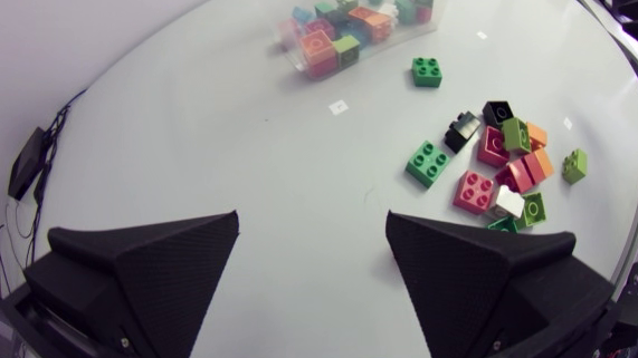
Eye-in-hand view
Between the spot at x=393, y=10 and the spot at x=350, y=68, the nearer to the camera turns out to be the spot at x=393, y=10.
The spot at x=320, y=42 lies at roughly 23.8 centimeters from the camera.
The image puts the spot at x=375, y=17 at a depth of 23.6 centimeters.
